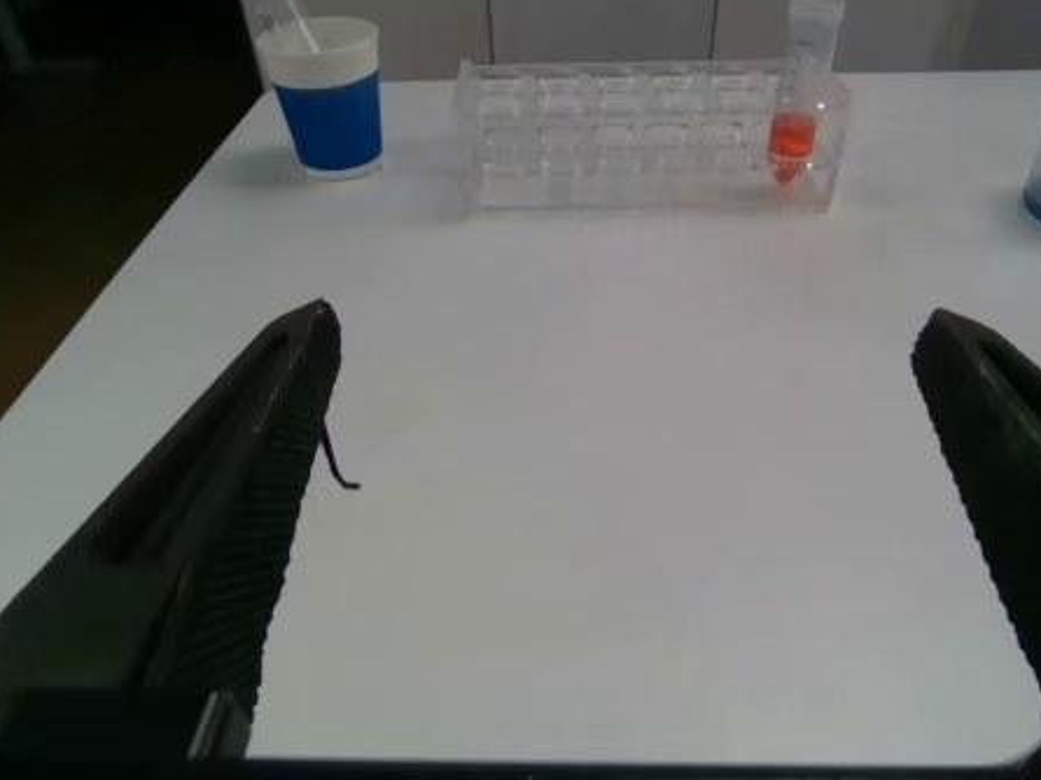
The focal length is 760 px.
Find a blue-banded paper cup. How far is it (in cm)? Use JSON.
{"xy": [323, 78], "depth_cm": 47.9}
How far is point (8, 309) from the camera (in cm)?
170.6
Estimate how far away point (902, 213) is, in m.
0.48
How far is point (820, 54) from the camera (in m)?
0.43
